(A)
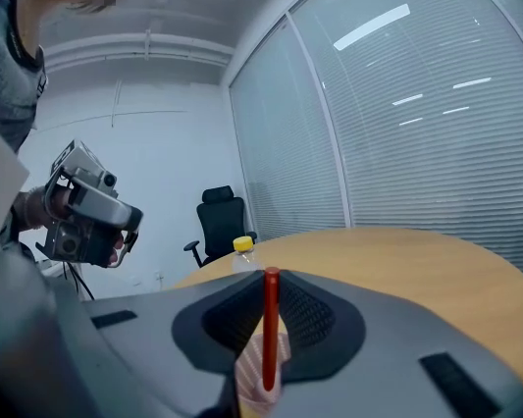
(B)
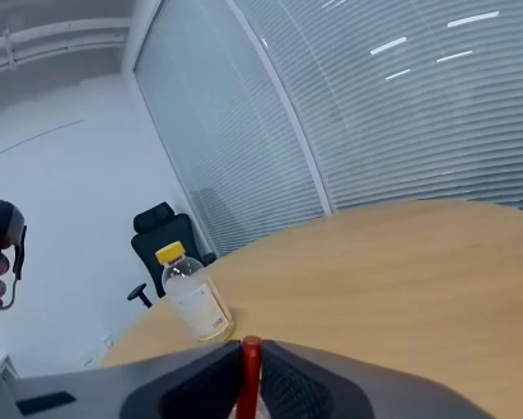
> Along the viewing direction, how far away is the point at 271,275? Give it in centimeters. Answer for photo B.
43.5
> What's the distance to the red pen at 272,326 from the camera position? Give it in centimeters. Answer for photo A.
10.4
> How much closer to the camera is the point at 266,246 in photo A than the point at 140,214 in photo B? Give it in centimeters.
69.2
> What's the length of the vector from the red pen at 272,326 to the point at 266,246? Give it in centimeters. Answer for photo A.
64.6
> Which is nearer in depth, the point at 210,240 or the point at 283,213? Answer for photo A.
point at 283,213
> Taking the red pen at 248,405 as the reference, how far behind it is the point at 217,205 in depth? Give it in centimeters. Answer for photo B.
123.9
